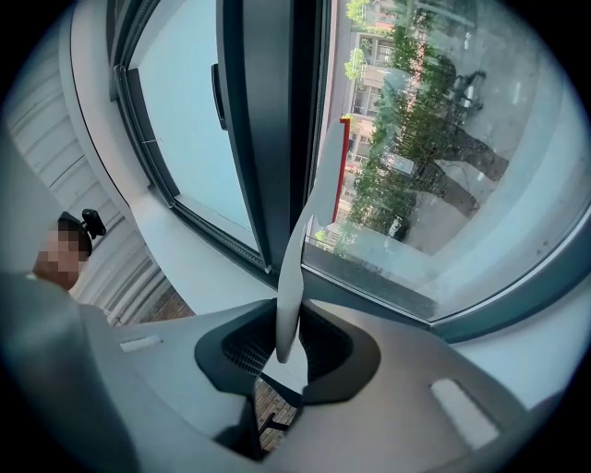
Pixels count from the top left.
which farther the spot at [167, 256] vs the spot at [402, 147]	the spot at [167, 256]
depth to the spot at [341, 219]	328 millimetres
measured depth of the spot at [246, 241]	517 millimetres
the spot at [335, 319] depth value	74 millimetres
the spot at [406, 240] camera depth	266 millimetres
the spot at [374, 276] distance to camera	395 millimetres
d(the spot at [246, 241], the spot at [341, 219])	361 millimetres
